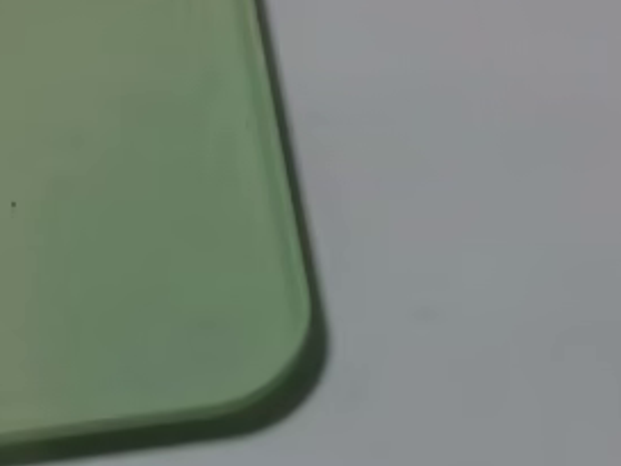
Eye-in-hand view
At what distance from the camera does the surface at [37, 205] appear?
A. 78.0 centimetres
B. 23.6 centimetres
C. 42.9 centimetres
C
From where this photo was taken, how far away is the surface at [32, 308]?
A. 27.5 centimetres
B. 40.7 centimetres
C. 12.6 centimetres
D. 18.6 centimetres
B
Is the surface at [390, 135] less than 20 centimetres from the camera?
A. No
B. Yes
A
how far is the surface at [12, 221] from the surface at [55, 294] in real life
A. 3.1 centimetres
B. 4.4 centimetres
A
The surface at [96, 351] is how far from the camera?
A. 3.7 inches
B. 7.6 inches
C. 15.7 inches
C
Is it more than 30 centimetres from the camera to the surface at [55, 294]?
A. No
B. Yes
B
